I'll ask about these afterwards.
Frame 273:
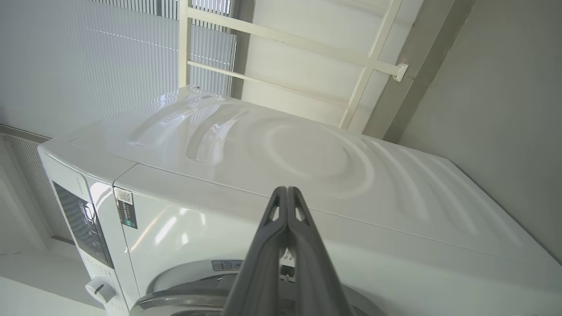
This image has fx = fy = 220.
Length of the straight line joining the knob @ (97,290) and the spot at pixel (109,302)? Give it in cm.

5.6 centimeters

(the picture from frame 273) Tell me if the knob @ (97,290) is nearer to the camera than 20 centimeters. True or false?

false

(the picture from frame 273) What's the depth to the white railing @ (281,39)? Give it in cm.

82.4 centimeters

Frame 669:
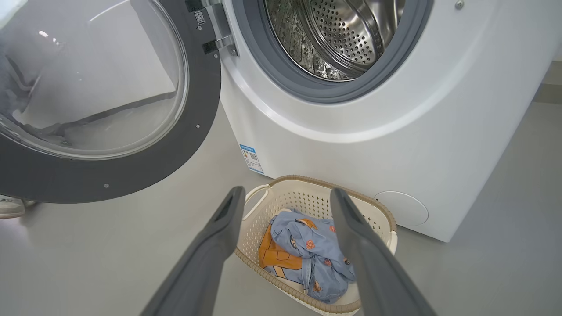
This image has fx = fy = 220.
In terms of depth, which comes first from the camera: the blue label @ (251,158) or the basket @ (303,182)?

the basket

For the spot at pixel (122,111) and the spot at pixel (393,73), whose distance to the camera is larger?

the spot at pixel (122,111)

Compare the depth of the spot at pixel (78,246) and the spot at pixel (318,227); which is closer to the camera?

the spot at pixel (318,227)

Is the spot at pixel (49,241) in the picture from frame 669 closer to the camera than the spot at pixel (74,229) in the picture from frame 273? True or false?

false

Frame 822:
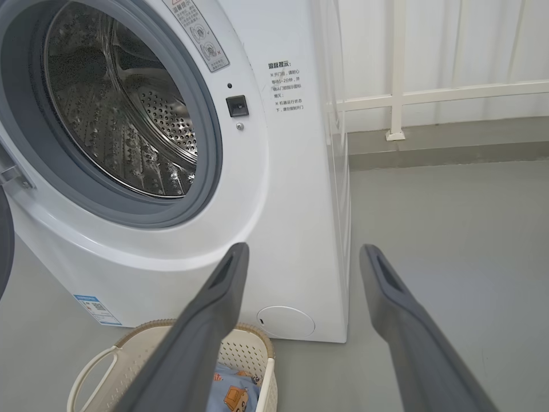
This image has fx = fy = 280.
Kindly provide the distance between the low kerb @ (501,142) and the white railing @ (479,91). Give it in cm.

19.3 centimeters

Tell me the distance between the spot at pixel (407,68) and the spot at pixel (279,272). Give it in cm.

94.3 centimeters

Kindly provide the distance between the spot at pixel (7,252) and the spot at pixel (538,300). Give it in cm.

92.6 centimeters

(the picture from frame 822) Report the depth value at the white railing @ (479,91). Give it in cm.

91.7 centimeters

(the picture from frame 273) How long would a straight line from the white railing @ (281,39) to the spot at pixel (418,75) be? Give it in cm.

53.1 centimeters

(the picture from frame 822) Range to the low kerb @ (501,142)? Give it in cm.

90.3 centimeters

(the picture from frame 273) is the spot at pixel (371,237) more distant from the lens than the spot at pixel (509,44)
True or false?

false

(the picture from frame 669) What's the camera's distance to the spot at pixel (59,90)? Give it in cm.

32.6 centimeters

